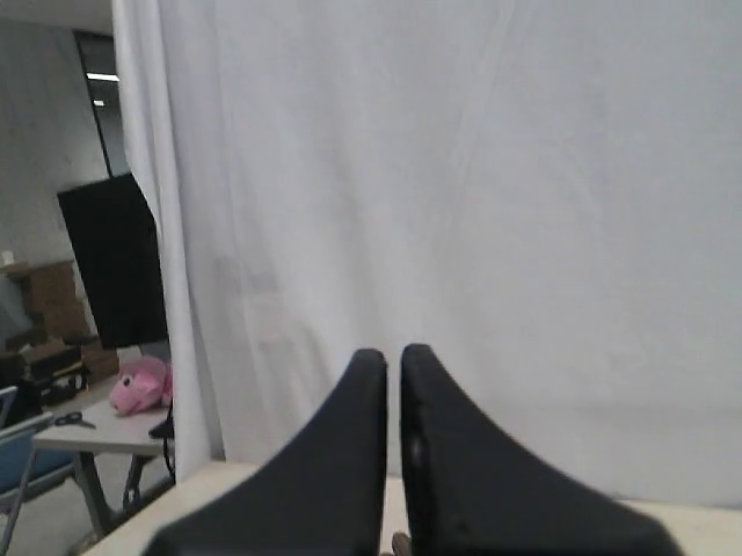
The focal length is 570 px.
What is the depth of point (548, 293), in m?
0.718
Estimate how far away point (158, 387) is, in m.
1.292
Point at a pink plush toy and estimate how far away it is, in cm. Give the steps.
Position in the image: (143, 388)
Edge pixels: (134, 361), (146, 409)
Apparent span = √((146 - 134)² + (409 - 361)²) = 49 px
True span ≈ 11.6 cm
Depth = focal length × true span / apparent span = 570 × 11.6 / 49 = 134.9 cm
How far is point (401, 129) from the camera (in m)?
0.743
